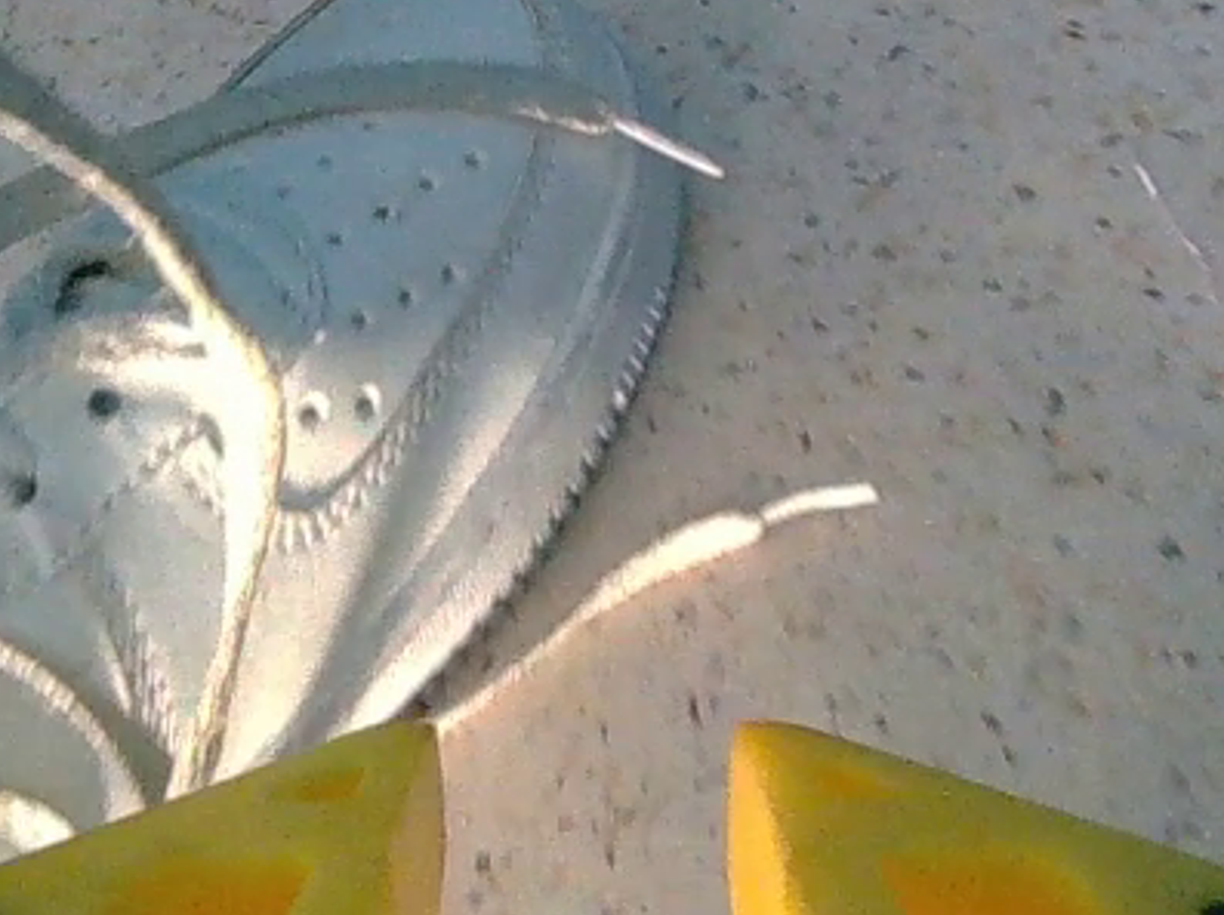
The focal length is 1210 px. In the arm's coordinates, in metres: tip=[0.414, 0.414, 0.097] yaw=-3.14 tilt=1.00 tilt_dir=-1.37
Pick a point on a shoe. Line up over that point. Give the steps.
Shoe: pixel (297, 402)
Where the gripper would land: (754, 877)
Gap right in the picture ≈ -0.041 m
Gap up in the picture ≈ 0.048 m
Picture right, in the arm's axes = (cos(yaw), sin(yaw)) = (cos(-3.14), sin(-3.14)) = (-1.000, -0.002)
Picture up, in the arm's axes = (-sin(yaw), cos(yaw)) = (0.002, -1.000)
Move = gap right · picture right + gap up · picture up = -0.041 · (-1.000, -0.002) + 0.048 · (0.002, -1.000) = (0.041, -0.048) m
Goal = tip + move = (0.414, 0.414) + (0.041, -0.048) = (0.455, 0.366) m
Length of the move = √(0.041² + (-0.048)²) = 0.063 m
Lined up to begin with (within 0.02 m)? 0.063 ≥ 0.02, so no
